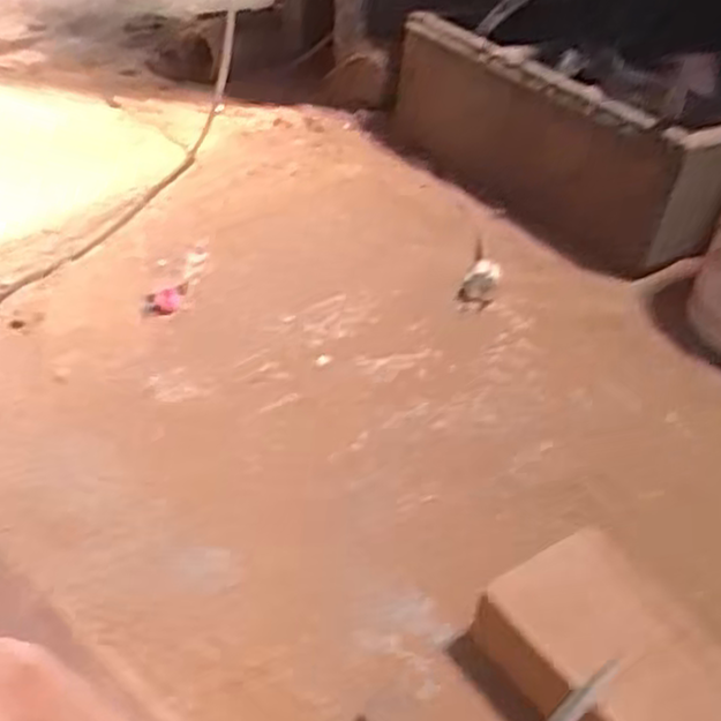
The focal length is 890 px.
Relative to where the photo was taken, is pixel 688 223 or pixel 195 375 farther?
pixel 688 223

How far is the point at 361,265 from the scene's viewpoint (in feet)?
3.46

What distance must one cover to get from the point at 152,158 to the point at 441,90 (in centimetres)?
44.0

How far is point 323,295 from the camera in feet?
3.31

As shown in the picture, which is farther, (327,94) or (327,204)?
(327,94)

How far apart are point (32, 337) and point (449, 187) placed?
0.59 metres

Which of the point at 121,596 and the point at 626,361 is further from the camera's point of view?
the point at 626,361

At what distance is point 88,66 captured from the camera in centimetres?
158.1

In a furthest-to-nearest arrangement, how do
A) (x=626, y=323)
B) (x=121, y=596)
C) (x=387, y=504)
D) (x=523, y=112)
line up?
1. (x=523, y=112)
2. (x=626, y=323)
3. (x=387, y=504)
4. (x=121, y=596)

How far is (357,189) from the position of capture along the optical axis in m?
1.23

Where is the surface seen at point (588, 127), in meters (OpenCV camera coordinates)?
(0.271, -0.276, 1.073)

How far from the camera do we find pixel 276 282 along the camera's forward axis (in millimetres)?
1043

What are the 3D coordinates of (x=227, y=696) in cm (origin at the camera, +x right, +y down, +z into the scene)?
(-9.6, 24.3, 63.9)

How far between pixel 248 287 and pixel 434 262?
0.734 ft

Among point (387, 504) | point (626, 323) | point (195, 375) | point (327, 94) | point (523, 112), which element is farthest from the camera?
point (327, 94)

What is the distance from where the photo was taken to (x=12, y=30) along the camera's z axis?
1.86 metres

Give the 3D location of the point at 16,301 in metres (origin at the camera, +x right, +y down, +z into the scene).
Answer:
(-0.381, -0.065, 0.987)

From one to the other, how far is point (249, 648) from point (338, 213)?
645mm

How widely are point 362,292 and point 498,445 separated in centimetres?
25.6

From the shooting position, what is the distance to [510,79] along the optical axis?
44.95 inches

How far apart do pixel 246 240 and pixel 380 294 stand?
0.21m

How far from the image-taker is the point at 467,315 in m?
1.00

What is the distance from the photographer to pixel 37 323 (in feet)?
3.16
